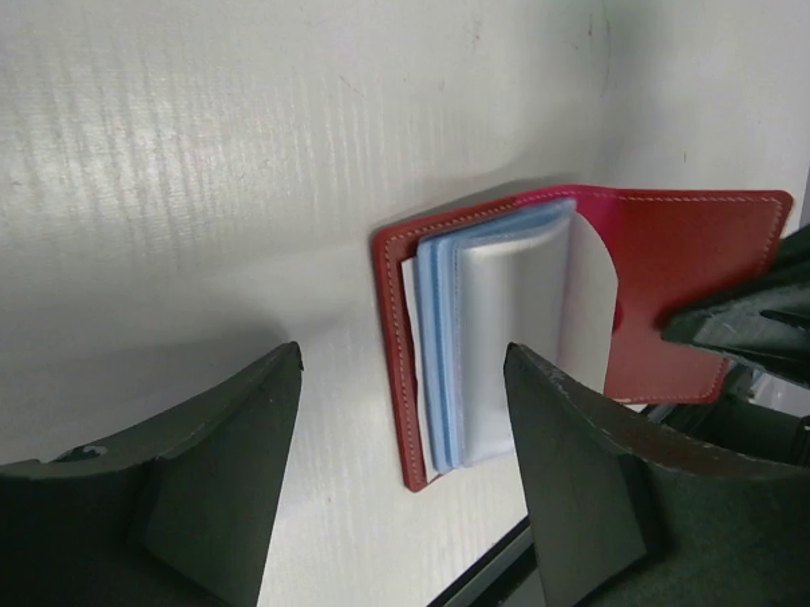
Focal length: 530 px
Prompt: If the hand keeps moving straight where it points, how far until the fingertips are level with the wallet seen at (679,245)?
Response: 57 millimetres

Prompt: In which lateral direction, left or right, does the wallet seen at (679,245) sit relative to the gripper?
Response: right

